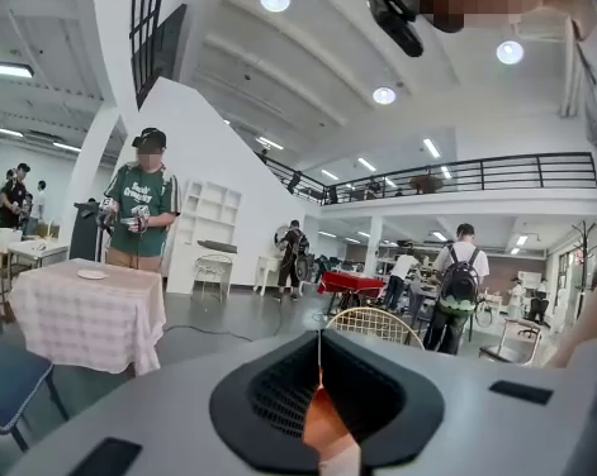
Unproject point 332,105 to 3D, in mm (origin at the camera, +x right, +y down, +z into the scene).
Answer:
(863, -3669, 4614)

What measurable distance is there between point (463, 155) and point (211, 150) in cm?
499.9

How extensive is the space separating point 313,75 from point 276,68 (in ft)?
2.913

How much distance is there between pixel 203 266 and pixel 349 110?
17.244 feet

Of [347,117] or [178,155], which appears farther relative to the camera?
[347,117]

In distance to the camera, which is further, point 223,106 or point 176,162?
point 223,106

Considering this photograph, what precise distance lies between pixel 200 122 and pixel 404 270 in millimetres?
4859

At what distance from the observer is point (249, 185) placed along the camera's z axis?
11.926 feet

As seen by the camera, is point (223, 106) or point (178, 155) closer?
point (178, 155)

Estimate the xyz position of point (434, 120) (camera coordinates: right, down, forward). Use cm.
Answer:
(306.3, -278.1, 338.0)

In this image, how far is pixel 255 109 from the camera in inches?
196.34

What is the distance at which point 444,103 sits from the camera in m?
3.134

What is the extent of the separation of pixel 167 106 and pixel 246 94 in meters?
2.676

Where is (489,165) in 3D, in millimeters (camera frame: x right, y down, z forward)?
(3783, -1525, 2606)

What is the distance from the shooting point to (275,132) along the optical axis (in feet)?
19.179

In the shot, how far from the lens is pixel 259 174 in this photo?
3762 mm

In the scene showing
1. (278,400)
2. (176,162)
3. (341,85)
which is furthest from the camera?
(341,85)

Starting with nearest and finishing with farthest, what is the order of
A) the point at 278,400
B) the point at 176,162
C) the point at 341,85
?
the point at 278,400
the point at 176,162
the point at 341,85

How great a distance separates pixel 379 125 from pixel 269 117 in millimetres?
3209

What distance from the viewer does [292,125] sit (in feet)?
18.001

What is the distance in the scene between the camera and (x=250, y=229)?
12.117 feet

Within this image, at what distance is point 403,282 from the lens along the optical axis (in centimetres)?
355.0

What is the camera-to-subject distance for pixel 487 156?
8.605 ft
